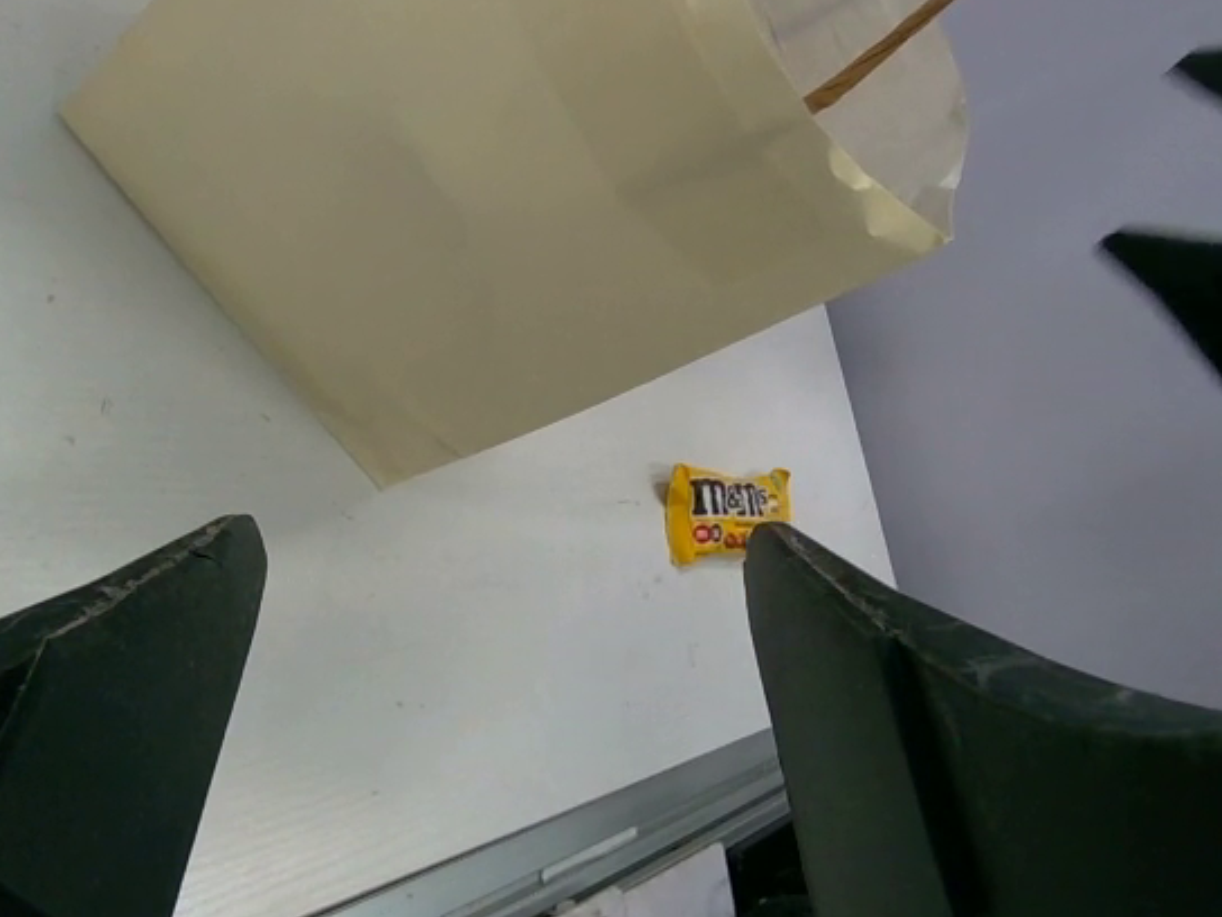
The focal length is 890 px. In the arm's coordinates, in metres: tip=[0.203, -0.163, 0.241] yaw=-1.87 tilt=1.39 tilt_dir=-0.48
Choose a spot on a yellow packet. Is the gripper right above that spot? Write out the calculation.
Yellow packet: at (715, 511)
Where the gripper would land: (37, 685)
Error right in the picture ≈ 0.366 m
Error up in the picture ≈ 0.148 m
Picture right, in the arm's axes = (cos(yaw), sin(yaw)) = (cos(-1.87), sin(-1.87)) = (-0.295, -0.956)
Picture up, in the arm's axes = (-sin(yaw), cos(yaw)) = (0.956, -0.295)
Move = error right × picture right + error up × picture up = 0.366 × (-0.295, -0.956) + 0.148 × (0.956, -0.295) = (0.034, -0.394) m
New position = tip + move = (0.203, -0.163) + (0.034, -0.394) = (0.237, -0.557) m
Distance to move = √(0.034² + (-0.394)²) = 0.395 m
Lined up (within 0.02 m)? 0.395 ≥ 0.02, so no
